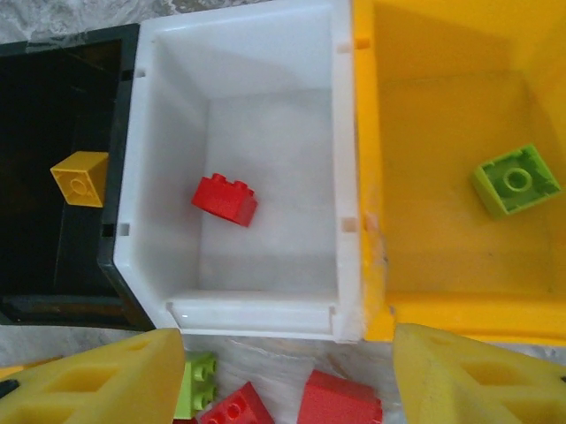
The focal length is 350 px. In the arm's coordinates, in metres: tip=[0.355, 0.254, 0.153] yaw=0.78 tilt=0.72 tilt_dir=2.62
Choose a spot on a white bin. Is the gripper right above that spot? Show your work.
White bin: at (266, 53)
Going straight down, the gripper lands at: (328, 322)
Error right in the picture ≈ -0.028 m
Error up in the picture ≈ 0.159 m
Picture right, in the arm's axes = (cos(yaw), sin(yaw)) = (cos(0.78), sin(0.78)) = (0.711, 0.703)
Picture up, in the arm's axes = (-sin(yaw), cos(yaw)) = (-0.703, 0.711)
Move = error right × picture right + error up × picture up = -0.028 × (0.711, 0.703) + 0.159 × (-0.703, 0.711) = (-0.132, 0.093) m
New position = tip + move = (0.355, 0.254) + (-0.132, 0.093) = (0.223, 0.347) m
Distance to move = √((-0.132)² + 0.093²) = 0.161 m
Lined up (within 0.02 m)? 0.161 ≥ 0.02, so no
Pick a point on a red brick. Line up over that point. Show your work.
Red brick: at (225, 200)
Going straight down, the gripper lands at: (328, 322)
Error right in the picture ≈ -0.060 m
Error up in the picture ≈ 0.073 m
Picture right, in the arm's axes = (cos(yaw), sin(yaw)) = (cos(0.78), sin(0.78)) = (0.711, 0.703)
Picture up, in the arm's axes = (-sin(yaw), cos(yaw)) = (-0.703, 0.711)
Move = error right × picture right + error up × picture up = -0.060 × (0.711, 0.703) + 0.073 × (-0.703, 0.711) = (-0.094, 0.010) m
New position = tip + move = (0.355, 0.254) + (-0.094, 0.010) = (0.261, 0.264) m
Distance to move = √((-0.094)² + 0.010²) = 0.095 m
Lined up already (within 0.02 m)? 0.095 ≥ 0.02, so no
